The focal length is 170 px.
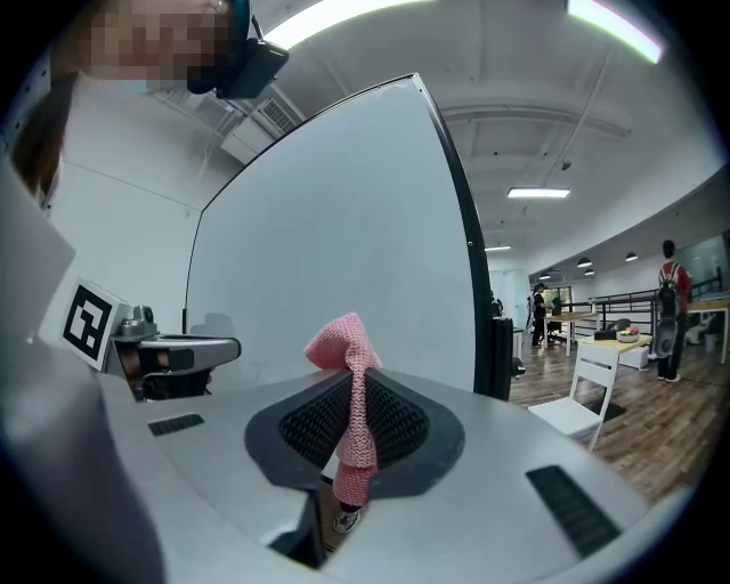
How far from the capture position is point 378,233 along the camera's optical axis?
0.237 metres

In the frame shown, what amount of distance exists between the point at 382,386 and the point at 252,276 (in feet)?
1.332

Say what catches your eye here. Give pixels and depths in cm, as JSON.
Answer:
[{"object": "whiteboard", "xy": [331, 217], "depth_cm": 28.2}]

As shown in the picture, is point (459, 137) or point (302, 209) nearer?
point (302, 209)

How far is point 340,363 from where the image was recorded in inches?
4.58

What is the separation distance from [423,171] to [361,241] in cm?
13.8

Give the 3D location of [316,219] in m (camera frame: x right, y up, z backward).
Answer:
(-0.084, 0.124, -0.298)

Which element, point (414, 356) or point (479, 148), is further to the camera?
point (479, 148)

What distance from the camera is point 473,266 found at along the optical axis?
17.6cm

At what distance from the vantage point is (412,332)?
0.661 ft

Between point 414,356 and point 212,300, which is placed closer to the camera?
point 414,356

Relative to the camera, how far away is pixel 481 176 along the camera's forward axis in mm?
2391

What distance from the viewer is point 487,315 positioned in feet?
0.552

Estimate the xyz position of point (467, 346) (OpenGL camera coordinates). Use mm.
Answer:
(117, -66, -169)

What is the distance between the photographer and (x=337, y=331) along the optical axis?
111mm

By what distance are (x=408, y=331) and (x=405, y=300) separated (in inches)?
1.51

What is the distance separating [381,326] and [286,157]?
1.609ft

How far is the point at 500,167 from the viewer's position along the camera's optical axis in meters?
2.099
